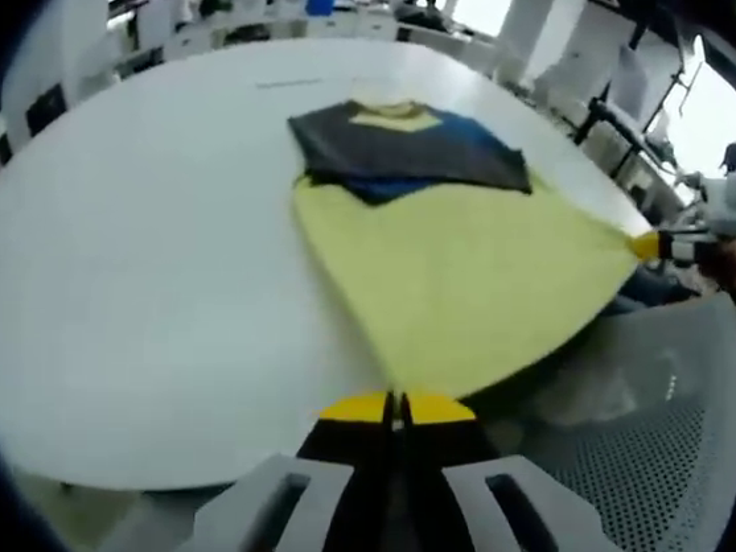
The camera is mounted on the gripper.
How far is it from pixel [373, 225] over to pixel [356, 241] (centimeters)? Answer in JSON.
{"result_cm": 2.2}
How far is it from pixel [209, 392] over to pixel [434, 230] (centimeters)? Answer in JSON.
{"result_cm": 20.7}
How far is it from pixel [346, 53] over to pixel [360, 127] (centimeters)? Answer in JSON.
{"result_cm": 55.5}
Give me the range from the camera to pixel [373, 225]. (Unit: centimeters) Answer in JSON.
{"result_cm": 22.1}
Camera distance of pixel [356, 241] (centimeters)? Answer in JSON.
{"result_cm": 20.9}
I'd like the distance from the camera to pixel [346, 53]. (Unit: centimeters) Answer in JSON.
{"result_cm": 63.9}
